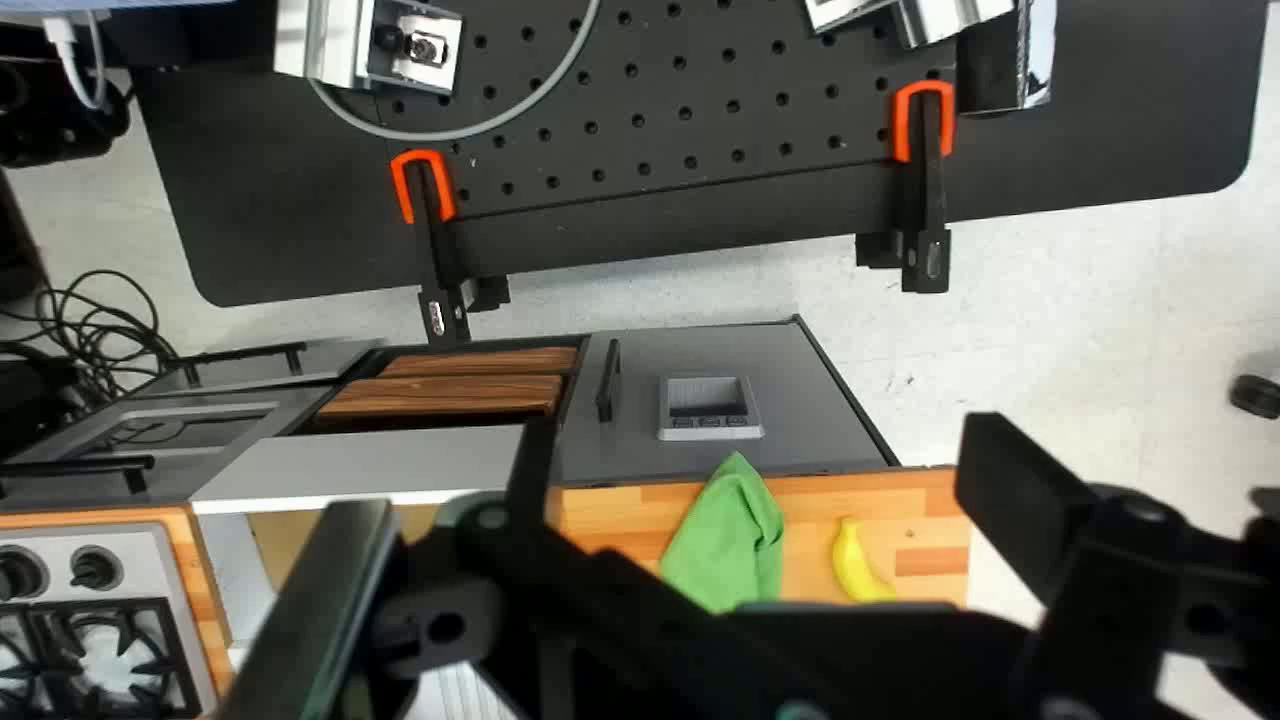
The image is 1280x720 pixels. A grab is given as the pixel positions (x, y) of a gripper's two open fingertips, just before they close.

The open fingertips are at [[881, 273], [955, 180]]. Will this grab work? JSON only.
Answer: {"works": true}

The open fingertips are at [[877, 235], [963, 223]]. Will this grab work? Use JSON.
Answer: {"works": true}

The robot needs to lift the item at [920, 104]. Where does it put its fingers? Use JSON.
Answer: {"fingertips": [[882, 191], [953, 186]]}

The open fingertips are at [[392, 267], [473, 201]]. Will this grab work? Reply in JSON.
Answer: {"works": true}

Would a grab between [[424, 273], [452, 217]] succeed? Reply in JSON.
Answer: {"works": false, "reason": "finger_hits_object"}

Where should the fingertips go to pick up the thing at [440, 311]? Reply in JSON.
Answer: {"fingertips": [[408, 253], [468, 238]]}

